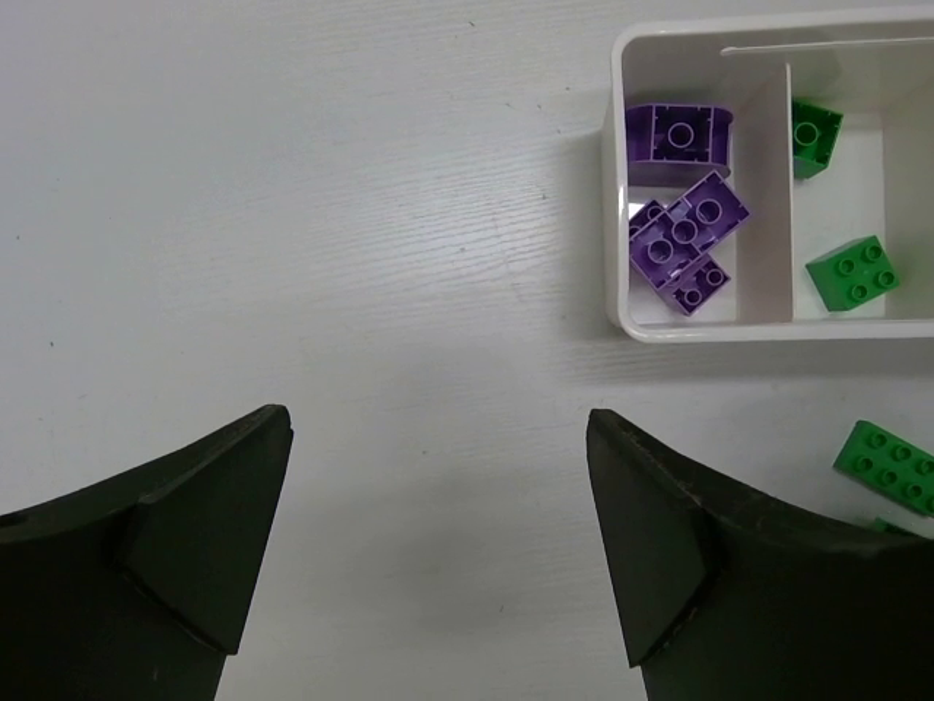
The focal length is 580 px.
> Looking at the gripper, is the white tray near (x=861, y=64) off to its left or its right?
right
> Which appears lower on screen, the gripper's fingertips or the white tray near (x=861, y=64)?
the gripper's fingertips
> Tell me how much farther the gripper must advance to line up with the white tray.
20.9 cm
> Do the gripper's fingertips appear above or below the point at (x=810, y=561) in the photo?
above
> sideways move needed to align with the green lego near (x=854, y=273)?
right by 22.7 cm
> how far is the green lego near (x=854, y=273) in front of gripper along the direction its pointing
15.6 cm
